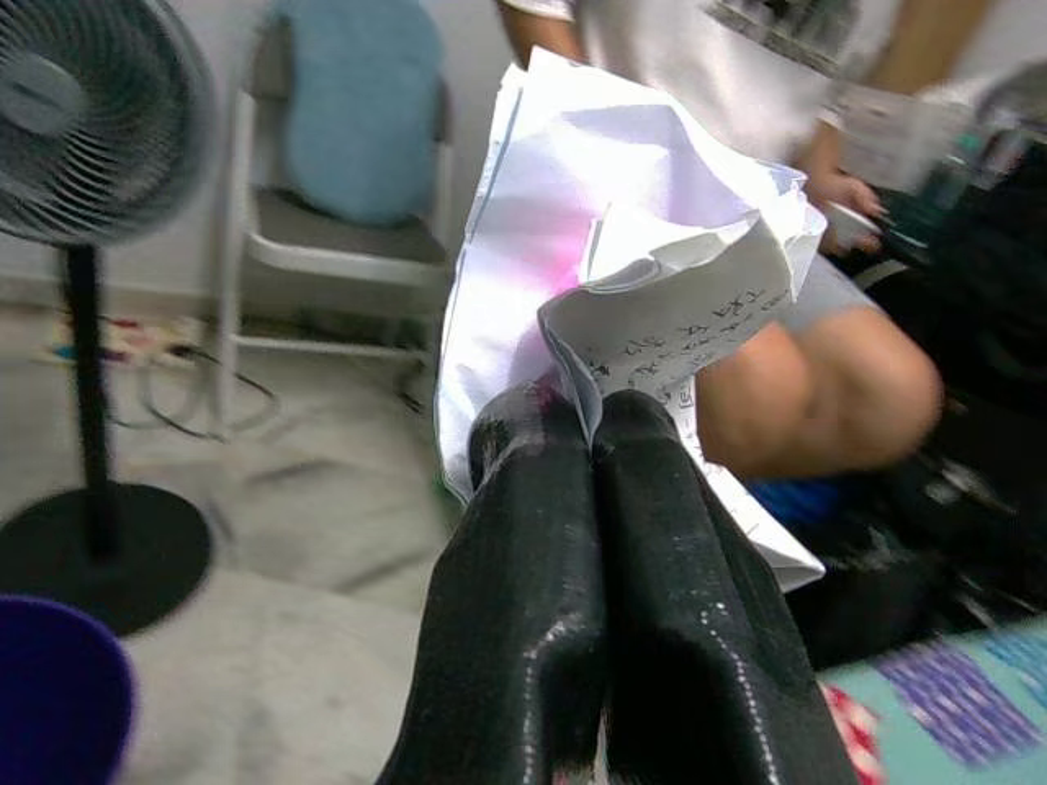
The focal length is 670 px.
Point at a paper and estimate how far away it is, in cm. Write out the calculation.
Pixel: (630, 180)
Edge pixels: (459, 260), (731, 350)
Apparent size = sqrt((731 - 459)^2 + (350 - 260)^2) = 287 px
Physical size ≈ 4.9 cm
Distance from the camera = focal length * physical size / apparent size = 670 * 4.9 / 287 = 11.4 cm
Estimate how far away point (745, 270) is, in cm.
9.6
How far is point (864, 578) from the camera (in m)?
0.87
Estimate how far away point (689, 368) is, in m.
0.11
